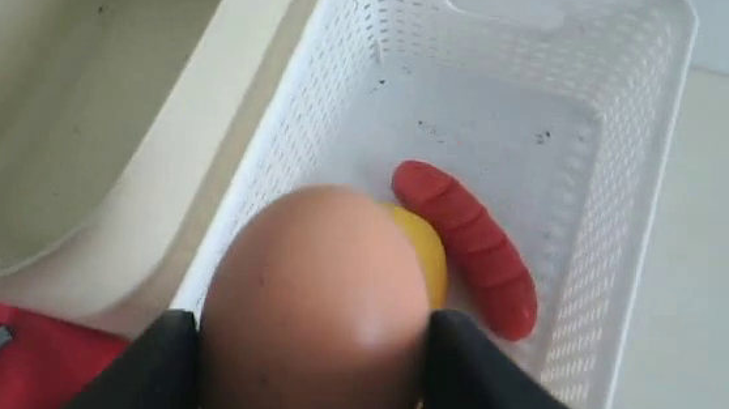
In the real world, how wide is the red sausage?
Answer:
Somewhere near 2.6 centimetres.
Determine the length of the red sausage.
Answer:
About 9.3 centimetres.
